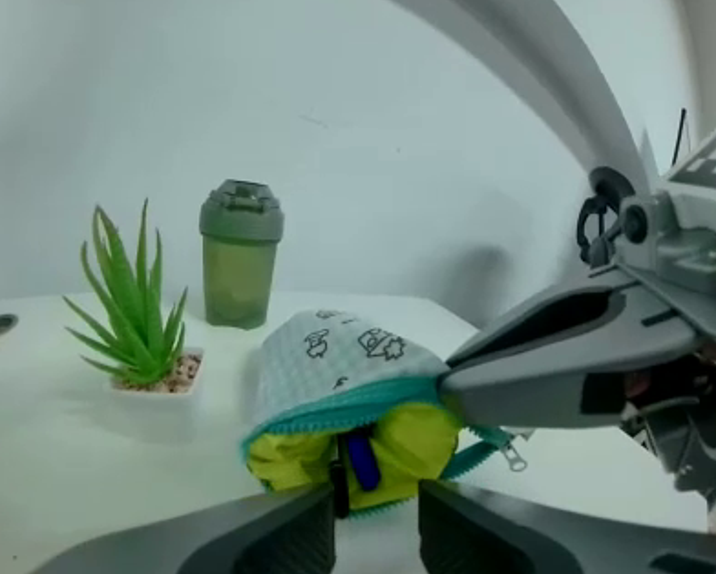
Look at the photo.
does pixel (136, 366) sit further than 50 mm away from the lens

yep

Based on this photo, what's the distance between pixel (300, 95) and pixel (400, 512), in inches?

22.2 in

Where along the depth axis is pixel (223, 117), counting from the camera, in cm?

39.9 cm

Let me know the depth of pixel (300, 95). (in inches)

17.2 in

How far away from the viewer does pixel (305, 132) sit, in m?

0.463 m

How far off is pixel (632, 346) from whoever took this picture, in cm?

6.3 cm

